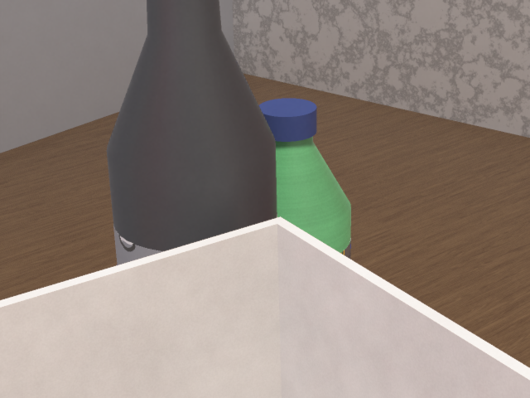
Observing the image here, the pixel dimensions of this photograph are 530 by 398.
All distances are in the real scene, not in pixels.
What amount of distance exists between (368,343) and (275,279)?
61 mm

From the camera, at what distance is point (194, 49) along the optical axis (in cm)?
42.2

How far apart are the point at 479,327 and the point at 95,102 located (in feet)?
6.25

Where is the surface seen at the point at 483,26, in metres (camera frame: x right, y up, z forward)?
(0.741, 0.586, 3.429)

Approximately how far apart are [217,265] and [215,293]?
1.2cm

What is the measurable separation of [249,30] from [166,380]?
3810 millimetres

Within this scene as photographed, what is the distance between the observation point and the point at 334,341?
39.7cm

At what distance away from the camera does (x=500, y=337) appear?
228.6 cm

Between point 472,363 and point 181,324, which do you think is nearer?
point 472,363

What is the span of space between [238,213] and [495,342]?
1.93 metres

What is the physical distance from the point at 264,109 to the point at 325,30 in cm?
343.1

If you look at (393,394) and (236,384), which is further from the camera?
(236,384)

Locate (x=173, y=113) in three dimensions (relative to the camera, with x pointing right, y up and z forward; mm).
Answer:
(-38, 36, 421)

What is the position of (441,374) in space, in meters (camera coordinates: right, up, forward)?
(0.060, -0.059, 0.343)

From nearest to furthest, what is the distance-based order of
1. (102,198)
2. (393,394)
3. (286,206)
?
(393,394), (286,206), (102,198)

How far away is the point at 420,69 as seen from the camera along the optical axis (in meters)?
3.65

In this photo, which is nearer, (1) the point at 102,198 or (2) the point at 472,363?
(2) the point at 472,363

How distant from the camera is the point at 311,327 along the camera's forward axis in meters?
0.41

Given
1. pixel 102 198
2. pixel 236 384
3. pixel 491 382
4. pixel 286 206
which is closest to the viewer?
pixel 491 382

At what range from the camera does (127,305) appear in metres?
0.39

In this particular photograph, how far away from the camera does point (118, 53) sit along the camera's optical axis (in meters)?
3.75

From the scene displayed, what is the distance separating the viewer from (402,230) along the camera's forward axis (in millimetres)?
2806

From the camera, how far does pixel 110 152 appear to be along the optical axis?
44.3 cm
